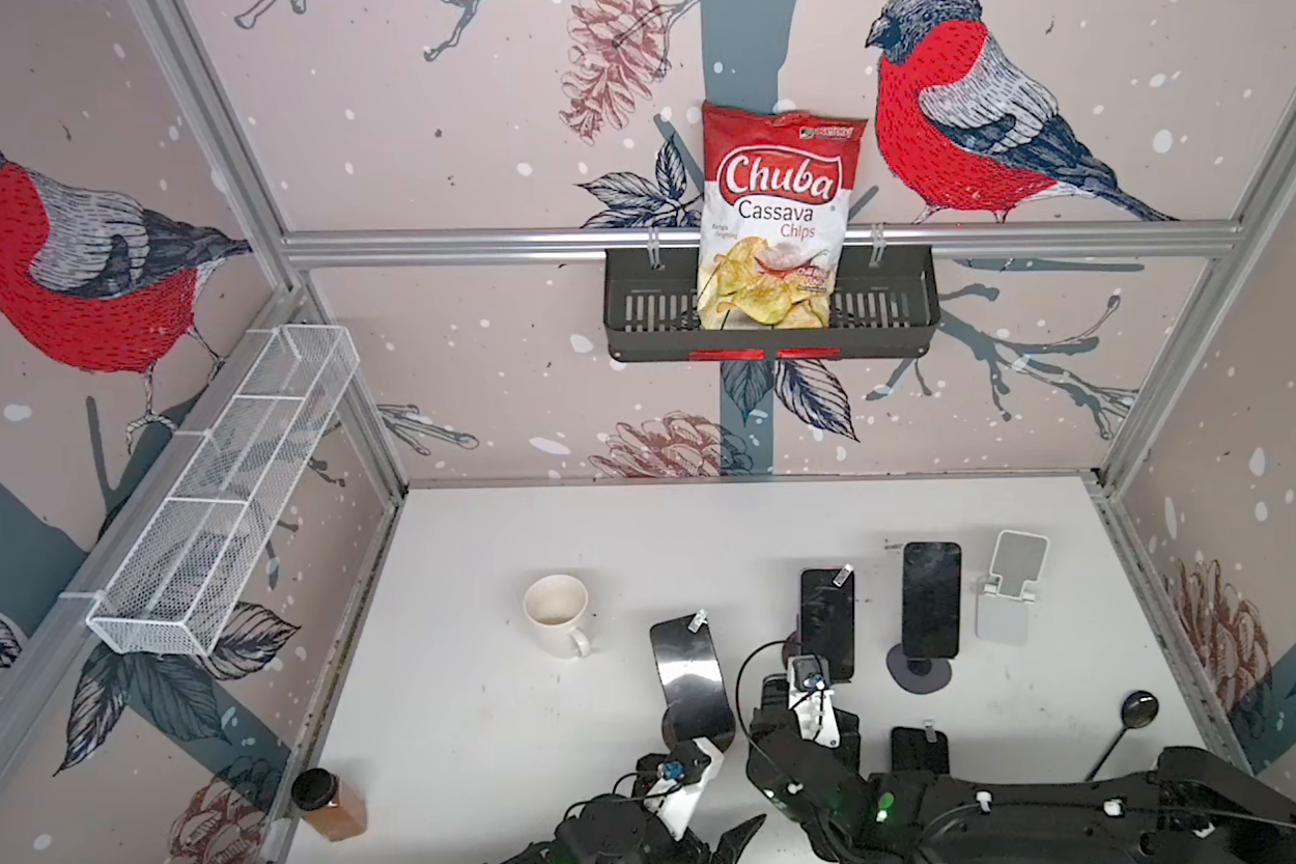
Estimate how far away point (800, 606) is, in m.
0.950
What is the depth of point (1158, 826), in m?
0.466
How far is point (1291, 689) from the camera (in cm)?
89.0
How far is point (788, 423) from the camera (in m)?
1.214
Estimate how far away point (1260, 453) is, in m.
0.934
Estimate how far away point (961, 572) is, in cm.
93.8
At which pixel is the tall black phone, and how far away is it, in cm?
(931, 612), 94.3 cm
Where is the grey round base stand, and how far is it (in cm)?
(922, 674), 100.1 cm
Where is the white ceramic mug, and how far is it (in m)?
(556, 604), 1.002 m
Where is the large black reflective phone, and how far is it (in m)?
(685, 656), 0.876 m
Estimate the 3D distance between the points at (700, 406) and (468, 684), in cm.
53.3
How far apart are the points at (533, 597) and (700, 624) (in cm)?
23.1
